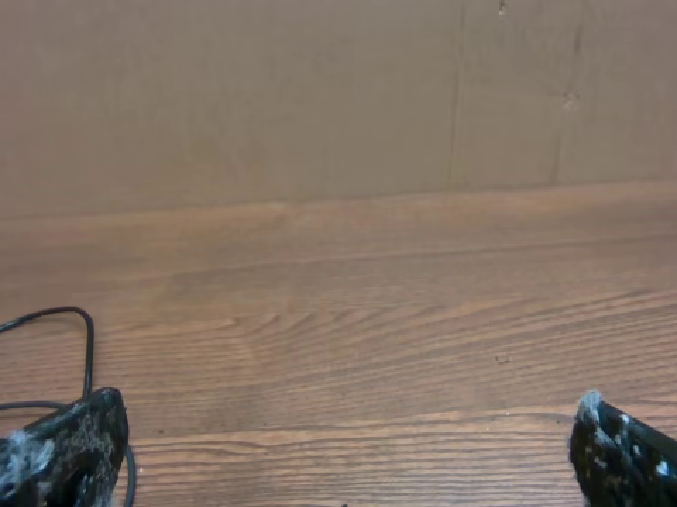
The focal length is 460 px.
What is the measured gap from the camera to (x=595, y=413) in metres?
0.086

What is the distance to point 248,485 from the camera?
0.263 m

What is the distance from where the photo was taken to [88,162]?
584mm

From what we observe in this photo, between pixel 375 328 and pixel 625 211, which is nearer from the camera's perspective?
pixel 375 328

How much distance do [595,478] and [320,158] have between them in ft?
1.764

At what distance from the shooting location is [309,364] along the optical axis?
13.64 inches

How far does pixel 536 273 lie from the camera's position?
43.2cm

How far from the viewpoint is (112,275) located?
18.86 inches

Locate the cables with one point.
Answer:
(7,324)

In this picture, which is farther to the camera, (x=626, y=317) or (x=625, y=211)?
(x=625, y=211)

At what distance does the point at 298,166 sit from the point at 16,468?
0.547 m

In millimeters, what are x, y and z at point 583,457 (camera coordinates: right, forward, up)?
(49, 89, -41)

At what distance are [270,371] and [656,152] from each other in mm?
596

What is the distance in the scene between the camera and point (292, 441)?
0.941ft

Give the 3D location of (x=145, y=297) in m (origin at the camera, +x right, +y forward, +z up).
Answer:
(-0.182, 0.438, -0.042)

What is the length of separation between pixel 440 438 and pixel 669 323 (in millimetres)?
226

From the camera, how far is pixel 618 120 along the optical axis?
1.912 feet

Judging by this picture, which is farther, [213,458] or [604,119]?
[604,119]
